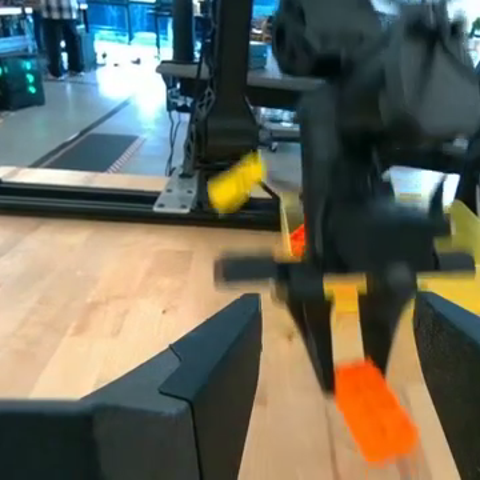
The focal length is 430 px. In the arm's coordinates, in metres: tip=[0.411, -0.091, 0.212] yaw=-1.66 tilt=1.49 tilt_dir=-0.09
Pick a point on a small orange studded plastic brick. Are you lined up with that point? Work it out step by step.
Small orange studded plastic brick: pixel (380, 415)
Where the gripper would land, going straight down: below the image
Gap right in the image: about 0.055 m
Gap up in the image: about 0.107 m
Image right, in the arm's axes = (cos(yaw), sin(yaw)) = (cos(-1.66), sin(-1.66)) = (-0.089, -0.996)
Image up, in the arm's axes = (-sin(yaw), cos(yaw)) = (0.996, -0.089)
Move = gap right * image right + gap up * image up = 0.055 * (-0.089, -0.996) + 0.107 * (0.996, -0.089) = (0.102, -0.064) m
Target = tip + move = (0.411, -0.091) + (0.102, -0.064) = (0.513, -0.155) m
Length of the move = sqrt(0.102^2 + (-0.064)^2) = 0.120 m
Lined up (within 0.02 m)? 0.120 >= 0.02, so no
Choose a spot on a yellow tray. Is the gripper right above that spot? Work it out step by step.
Yellow tray: pixel (475, 291)
Where the gripper would land, going straight down: below the image
Gap right in the image: about 0.195 m
Gap up in the image: about 0.309 m
Image right, in the arm's axes = (cos(yaw), sin(yaw)) = (cos(-1.66), sin(-1.66)) = (-0.089, -0.996)
Image up, in the arm's axes = (-sin(yaw), cos(yaw)) = (0.996, -0.089)
Move = gap right * image right + gap up * image up = 0.195 * (-0.089, -0.996) + 0.309 * (0.996, -0.089) = (0.290, -0.222) m
Target = tip + move = (0.411, -0.091) + (0.290, -0.222) = (0.701, -0.313) m
Length of the move = sqrt(0.290^2 + (-0.222)^2) = 0.365 m
Lined up (within 0.02 m)? 0.365 >= 0.02, so no
